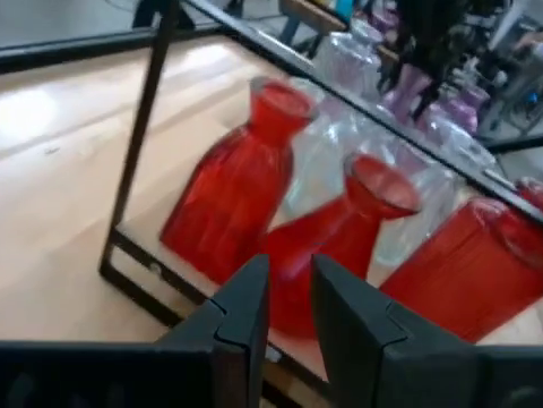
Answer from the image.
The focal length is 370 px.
Question: Determine how far the end effector tips are from the red vase @ (227,204). [cm] Number only.
Answer: 10

